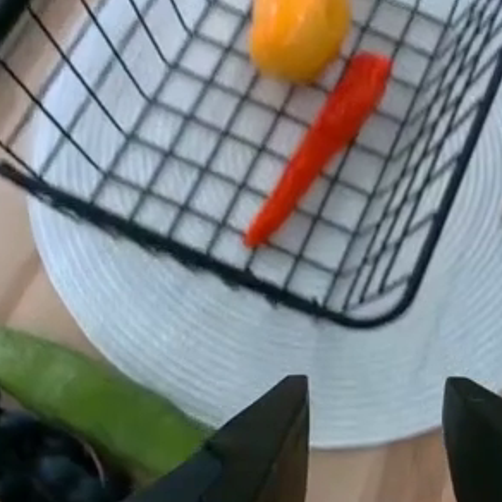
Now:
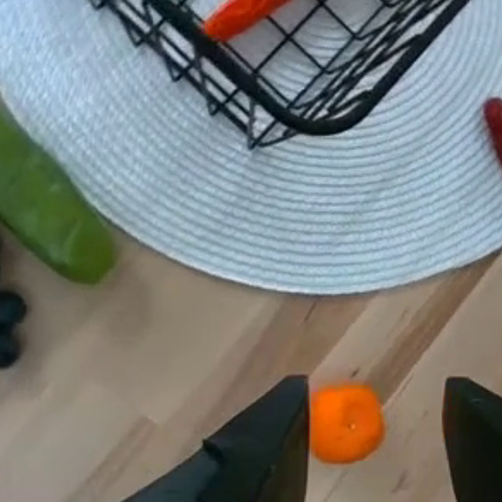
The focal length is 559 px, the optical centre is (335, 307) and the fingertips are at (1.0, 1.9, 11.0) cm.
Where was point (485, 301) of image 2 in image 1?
out of view
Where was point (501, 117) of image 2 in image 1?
out of view
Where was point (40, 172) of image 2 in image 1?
[151, 411]
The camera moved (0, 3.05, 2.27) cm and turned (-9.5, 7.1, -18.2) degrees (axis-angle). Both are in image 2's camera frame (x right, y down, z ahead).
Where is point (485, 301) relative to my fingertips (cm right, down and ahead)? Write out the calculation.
In image 1: out of view, so can't triangulate
Depth by eye: about 33.0 cm
Right of the camera = (x - centre x) * depth / focal length = (485 - 335) * 33.0 / 559 = 8.9 cm
Down from the camera = (y - centre y) * depth / focal length = (301 - 307) * 33.0 / 559 = -0.4 cm
From the fingertips = (right, down, depth) - fingertips = (8.9, -0.4, 33.0) - (1.0, 1.9, 11.0) = (7.9, -2.3, 22.0) cm
If I closed now, would that point be between the fingertips? no
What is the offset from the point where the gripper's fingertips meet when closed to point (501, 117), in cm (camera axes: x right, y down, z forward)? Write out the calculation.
In image 1: out of view, so can't triangulate
Depth by eye: about 31.7 cm
Right of the camera = (x - centre x) * depth / focal length = (501 - 335) * 31.7 / 559 = 9.4 cm
Down from the camera = (y - centre y) * depth / focal length = (117 - 307) * 31.7 / 559 = -10.8 cm
From the fingertips = (right, down, depth) - fingertips = (9.4, -10.8, 31.7) - (1.0, 1.9, 11.0) = (8.4, -12.7, 20.7) cm
If I closed now, would that point be between the fingertips? no
